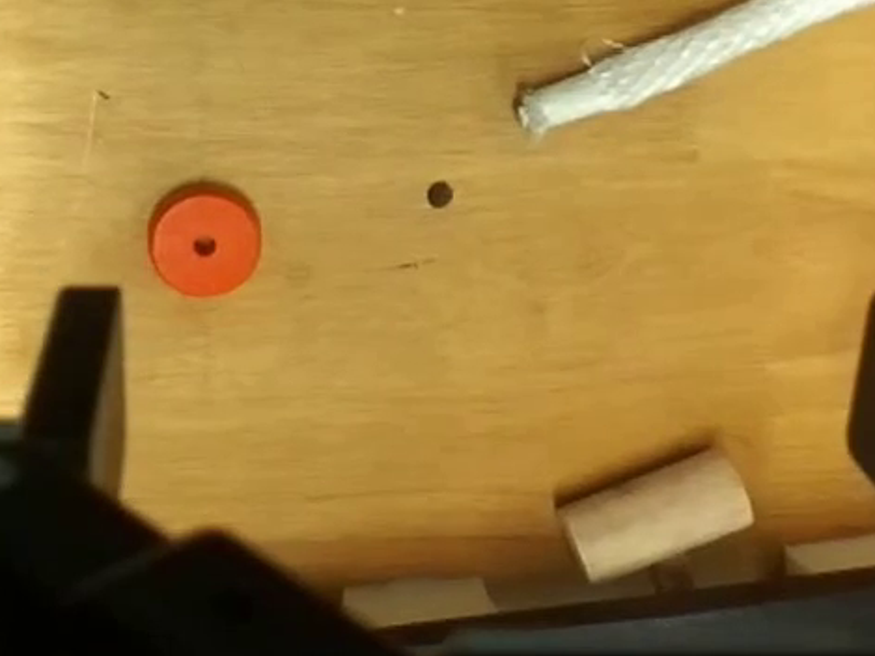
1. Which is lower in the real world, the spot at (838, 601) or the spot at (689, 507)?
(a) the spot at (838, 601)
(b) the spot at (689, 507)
b
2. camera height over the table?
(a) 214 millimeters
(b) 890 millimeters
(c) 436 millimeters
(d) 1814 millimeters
c
